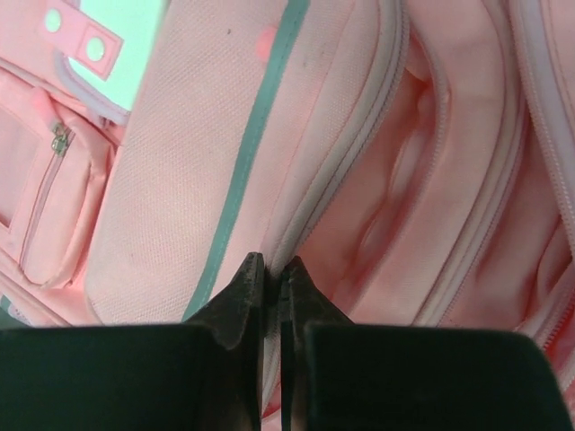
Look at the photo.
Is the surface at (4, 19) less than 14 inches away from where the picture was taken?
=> Yes.
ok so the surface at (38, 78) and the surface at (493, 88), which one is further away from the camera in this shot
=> The surface at (38, 78).
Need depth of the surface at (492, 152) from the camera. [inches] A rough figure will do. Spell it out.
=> Six inches.
